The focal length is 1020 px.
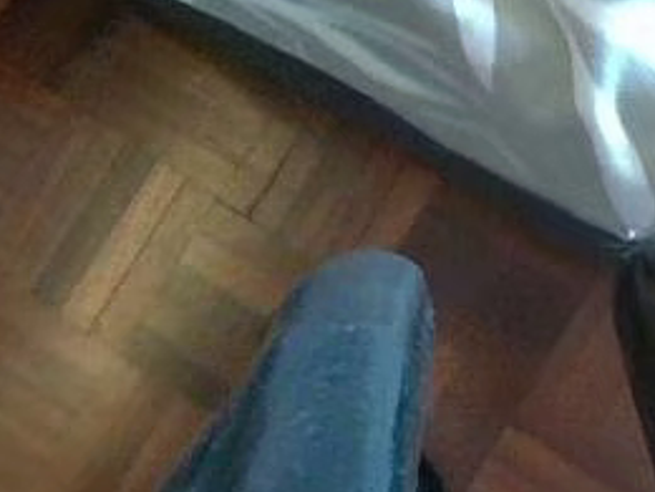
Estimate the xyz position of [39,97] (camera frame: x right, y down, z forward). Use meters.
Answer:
(-0.203, -0.108, 0.766)

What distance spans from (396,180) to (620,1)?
45.7 centimetres

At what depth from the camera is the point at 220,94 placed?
736 millimetres

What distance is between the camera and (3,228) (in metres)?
0.77

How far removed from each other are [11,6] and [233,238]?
23.1 centimetres

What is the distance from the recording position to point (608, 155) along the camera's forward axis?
0.989 feet

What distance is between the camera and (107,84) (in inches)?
29.67

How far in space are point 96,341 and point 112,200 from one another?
0.332ft

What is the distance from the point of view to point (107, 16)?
74.9 cm

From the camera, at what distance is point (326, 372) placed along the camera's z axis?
0.231 ft

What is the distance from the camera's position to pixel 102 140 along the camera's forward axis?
2.481ft

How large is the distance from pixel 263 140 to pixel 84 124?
130mm

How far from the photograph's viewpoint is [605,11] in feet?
0.85

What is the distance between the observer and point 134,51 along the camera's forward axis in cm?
74.8

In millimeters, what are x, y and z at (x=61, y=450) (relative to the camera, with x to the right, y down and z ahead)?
(-184, 144, 759)

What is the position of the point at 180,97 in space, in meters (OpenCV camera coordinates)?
(-0.102, -0.106, 0.742)
